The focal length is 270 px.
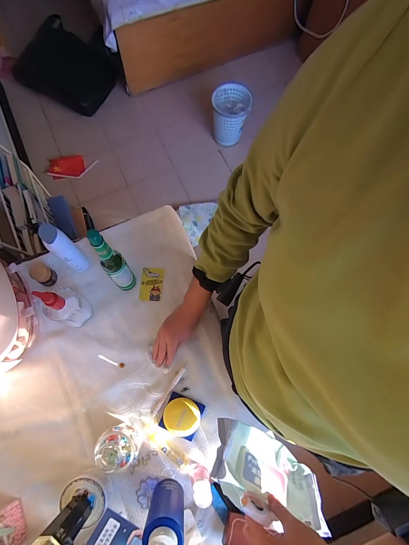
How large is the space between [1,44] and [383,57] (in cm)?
254.1

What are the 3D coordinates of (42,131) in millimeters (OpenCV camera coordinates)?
(-972, -796, 1702)

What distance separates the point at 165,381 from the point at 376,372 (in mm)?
463

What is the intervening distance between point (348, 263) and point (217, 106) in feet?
5.383

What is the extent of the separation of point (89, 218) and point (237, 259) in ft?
3.966

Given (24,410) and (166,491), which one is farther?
(24,410)

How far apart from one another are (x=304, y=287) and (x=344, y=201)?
74 millimetres

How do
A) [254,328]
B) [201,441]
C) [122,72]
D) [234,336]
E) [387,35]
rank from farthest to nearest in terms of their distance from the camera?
[122,72]
[201,441]
[234,336]
[254,328]
[387,35]

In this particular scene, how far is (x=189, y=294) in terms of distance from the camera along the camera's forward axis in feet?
1.819

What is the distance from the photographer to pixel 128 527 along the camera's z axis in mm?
467

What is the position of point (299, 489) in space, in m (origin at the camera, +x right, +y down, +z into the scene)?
(0.155, 0.360, 0.402)

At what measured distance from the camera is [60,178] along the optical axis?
1.636 m

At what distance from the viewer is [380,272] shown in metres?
0.201

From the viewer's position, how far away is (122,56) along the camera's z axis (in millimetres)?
1672

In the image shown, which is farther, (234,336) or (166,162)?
(166,162)

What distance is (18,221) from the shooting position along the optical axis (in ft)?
3.103

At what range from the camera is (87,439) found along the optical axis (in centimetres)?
52.0

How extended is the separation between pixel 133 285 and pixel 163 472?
42.5 cm

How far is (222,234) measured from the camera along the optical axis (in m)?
0.467

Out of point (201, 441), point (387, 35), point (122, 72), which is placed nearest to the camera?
point (387, 35)

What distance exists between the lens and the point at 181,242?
28.27 inches

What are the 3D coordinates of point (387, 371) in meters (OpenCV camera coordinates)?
(0.137, 0.079, 0.205)

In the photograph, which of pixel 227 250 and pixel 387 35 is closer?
pixel 387 35
